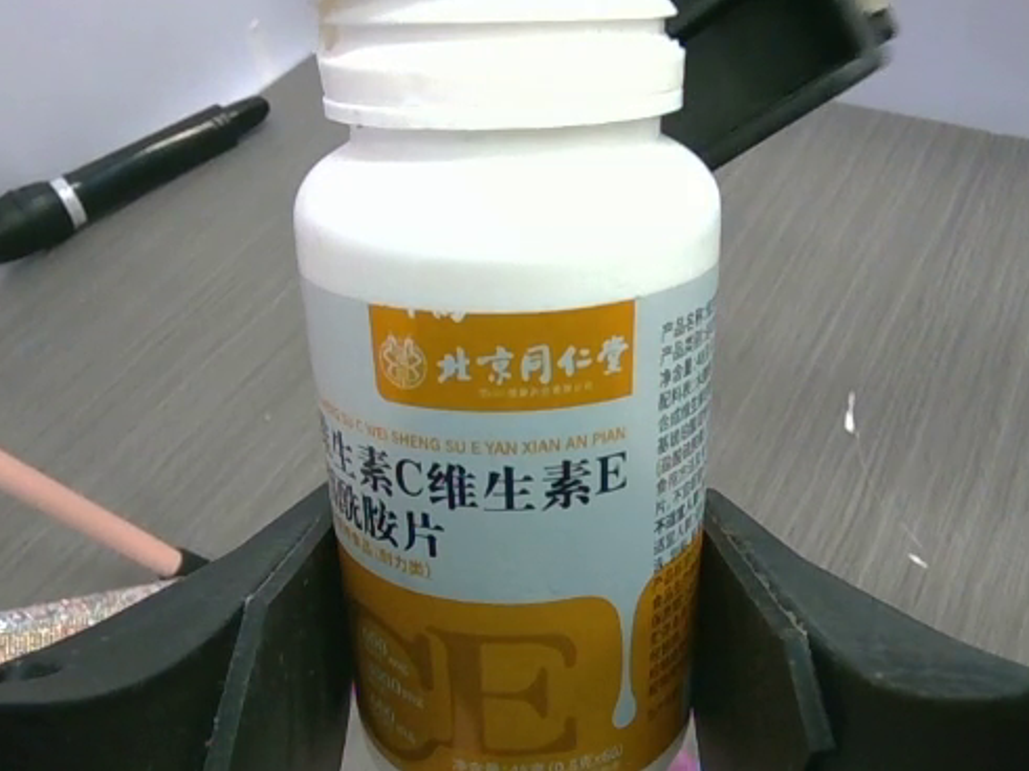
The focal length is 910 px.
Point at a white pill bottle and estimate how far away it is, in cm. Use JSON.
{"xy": [508, 216], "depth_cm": 8.6}
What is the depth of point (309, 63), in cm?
79.8
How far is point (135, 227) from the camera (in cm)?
65.2
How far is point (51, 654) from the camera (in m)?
0.08
